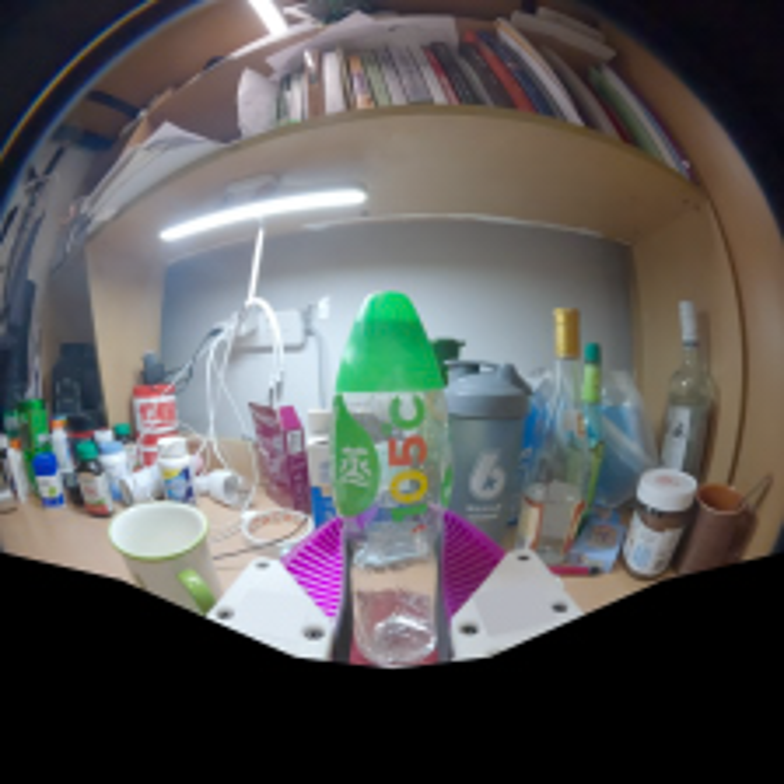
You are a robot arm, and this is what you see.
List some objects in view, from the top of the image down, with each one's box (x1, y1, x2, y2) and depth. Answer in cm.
white light bar: [161, 189, 368, 242]; 29.5 cm
glass bottle: [518, 308, 592, 564]; 26.5 cm
gray shaker bottle: [444, 360, 532, 542]; 26.9 cm

